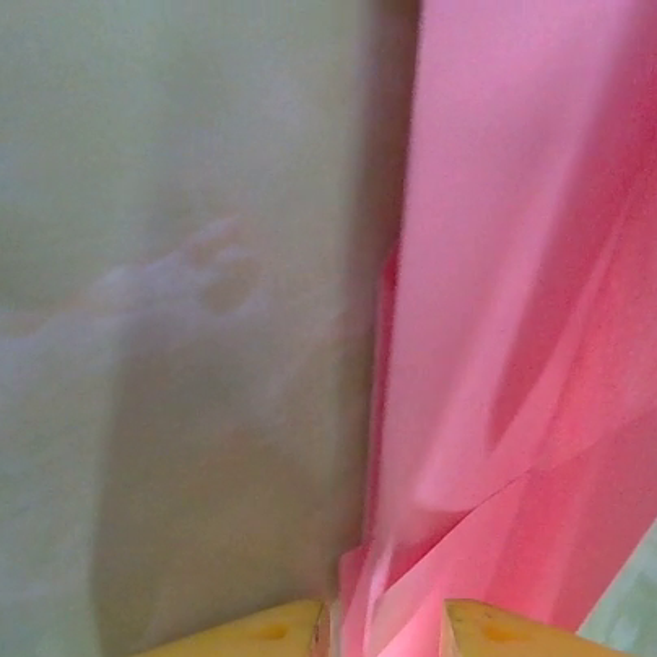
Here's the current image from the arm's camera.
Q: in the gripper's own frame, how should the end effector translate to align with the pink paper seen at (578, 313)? right by 3.7cm, then up by 2.5cm
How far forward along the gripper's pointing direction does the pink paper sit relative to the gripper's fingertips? 4.8cm
